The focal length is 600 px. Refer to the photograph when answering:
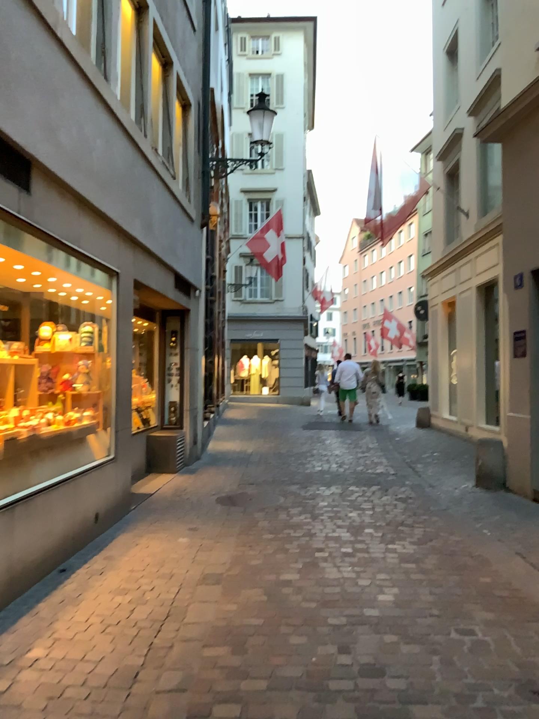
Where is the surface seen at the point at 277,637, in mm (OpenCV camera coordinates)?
(48, 1423, 2996)

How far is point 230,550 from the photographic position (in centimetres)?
442

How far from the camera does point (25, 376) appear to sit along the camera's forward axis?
4430 mm

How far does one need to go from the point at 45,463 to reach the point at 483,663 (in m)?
2.87

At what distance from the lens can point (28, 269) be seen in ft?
14.3

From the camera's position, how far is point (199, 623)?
3.17m

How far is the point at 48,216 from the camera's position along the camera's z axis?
379 cm

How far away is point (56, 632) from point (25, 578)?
695 mm

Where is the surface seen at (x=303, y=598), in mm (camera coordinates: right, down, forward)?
(203, 1434, 3500)

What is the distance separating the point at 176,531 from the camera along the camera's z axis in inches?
194

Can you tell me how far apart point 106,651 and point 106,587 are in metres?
0.82

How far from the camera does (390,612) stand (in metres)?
3.30

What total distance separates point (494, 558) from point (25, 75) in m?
4.35

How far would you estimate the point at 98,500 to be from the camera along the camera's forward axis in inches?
195

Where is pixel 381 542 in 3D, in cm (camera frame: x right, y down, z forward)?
(87, 146, 461)

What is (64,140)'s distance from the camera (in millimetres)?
3967
